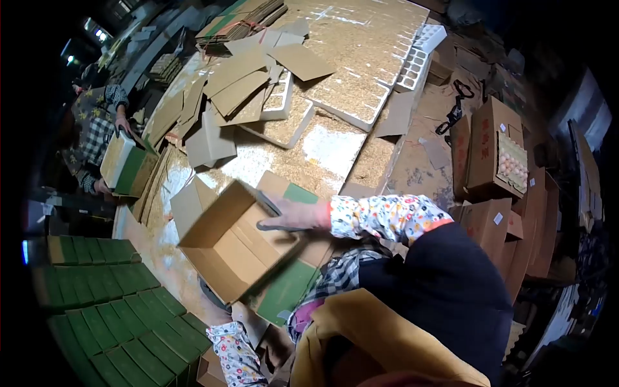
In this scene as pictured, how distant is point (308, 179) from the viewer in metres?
0.652

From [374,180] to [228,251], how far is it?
23.39 inches

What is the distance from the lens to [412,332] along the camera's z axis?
0.128 meters

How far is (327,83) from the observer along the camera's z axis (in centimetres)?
62.8

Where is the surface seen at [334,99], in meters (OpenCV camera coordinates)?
(0.036, -0.329, 0.616)

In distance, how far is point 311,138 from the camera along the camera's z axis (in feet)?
2.219

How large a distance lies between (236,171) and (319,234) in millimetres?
396

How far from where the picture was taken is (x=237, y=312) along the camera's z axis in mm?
614

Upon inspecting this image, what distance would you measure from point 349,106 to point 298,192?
12.94 inches

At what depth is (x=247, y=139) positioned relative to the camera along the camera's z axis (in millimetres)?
682

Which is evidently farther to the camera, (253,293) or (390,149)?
(390,149)

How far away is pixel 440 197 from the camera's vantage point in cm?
134.5

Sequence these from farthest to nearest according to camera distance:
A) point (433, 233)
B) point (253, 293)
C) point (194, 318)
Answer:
point (194, 318) → point (253, 293) → point (433, 233)

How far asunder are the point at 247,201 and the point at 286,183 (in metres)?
0.126

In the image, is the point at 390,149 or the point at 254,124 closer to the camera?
the point at 254,124

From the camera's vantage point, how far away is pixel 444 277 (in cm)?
17.3

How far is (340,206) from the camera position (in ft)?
1.147

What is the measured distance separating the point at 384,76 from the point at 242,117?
52.3cm

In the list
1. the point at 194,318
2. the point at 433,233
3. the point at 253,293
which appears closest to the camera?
the point at 433,233

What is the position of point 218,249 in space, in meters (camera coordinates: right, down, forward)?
(-0.321, 0.162, 0.530)

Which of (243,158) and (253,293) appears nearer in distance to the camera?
(253,293)

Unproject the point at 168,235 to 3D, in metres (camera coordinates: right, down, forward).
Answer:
(-0.679, 0.169, 0.654)

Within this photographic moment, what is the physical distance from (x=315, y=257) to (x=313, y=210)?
0.238m
